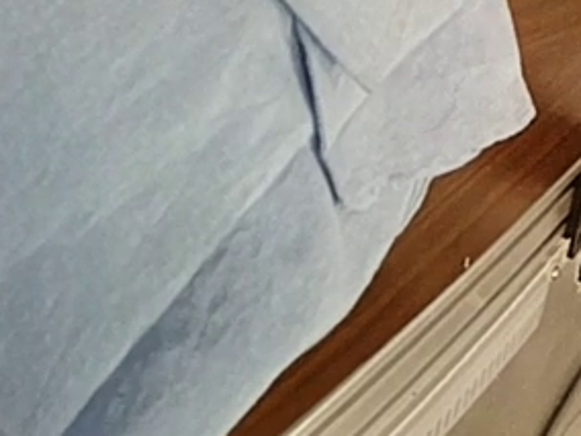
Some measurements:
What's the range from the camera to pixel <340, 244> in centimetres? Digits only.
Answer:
21.4
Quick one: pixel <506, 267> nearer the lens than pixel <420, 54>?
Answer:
nope
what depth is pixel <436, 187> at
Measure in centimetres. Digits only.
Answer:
27.7
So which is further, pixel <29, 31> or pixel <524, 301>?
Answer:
pixel <524, 301>
